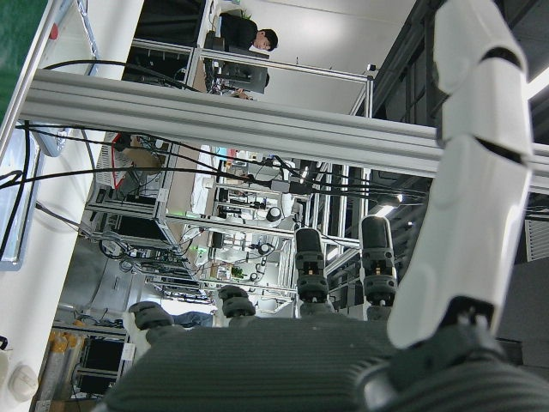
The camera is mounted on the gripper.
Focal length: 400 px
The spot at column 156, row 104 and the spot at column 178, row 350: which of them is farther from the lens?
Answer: The spot at column 156, row 104.
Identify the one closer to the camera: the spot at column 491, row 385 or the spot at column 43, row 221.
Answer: The spot at column 491, row 385.
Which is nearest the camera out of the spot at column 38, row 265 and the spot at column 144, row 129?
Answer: The spot at column 144, row 129.
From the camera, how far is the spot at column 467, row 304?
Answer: Approximately 0.084m.
